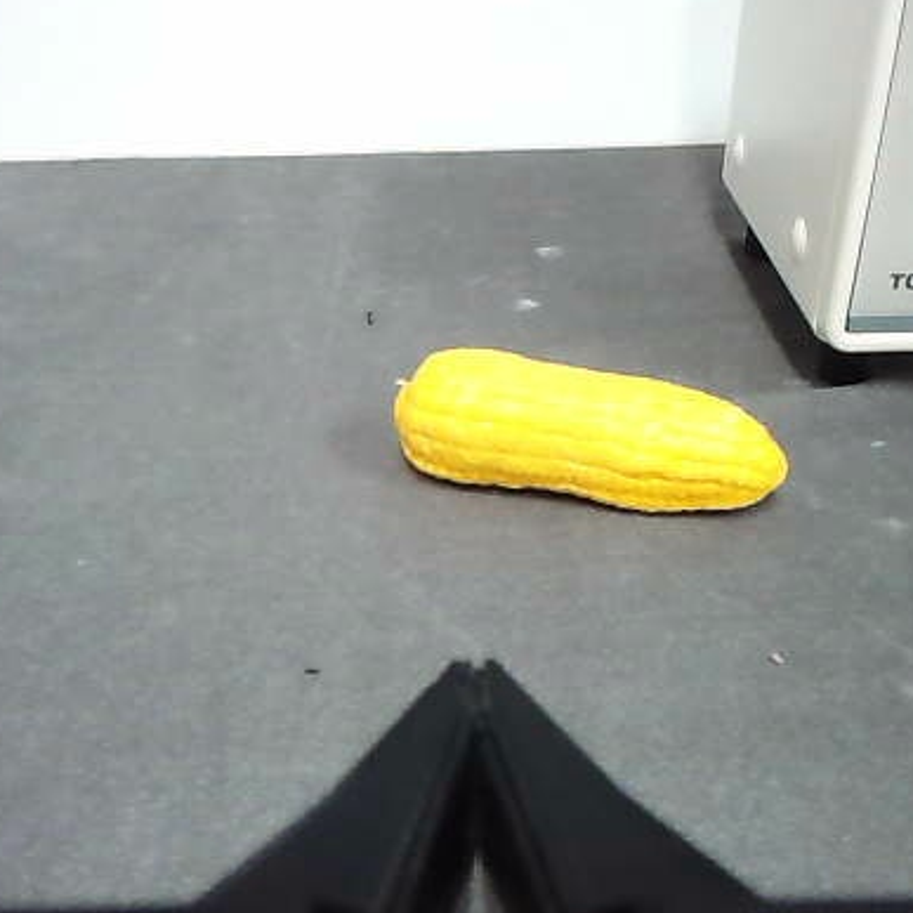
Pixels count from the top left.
Question: I want to know how far the yellow corn cob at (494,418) is from the camera.
A) 81.2 inches
B) 25.4 inches
C) 14.2 inches
D) 45.4 inches
Answer: C

Question: Are the gripper and the yellow corn cob aligned to within 2 inches?
A) No
B) Yes
Answer: B

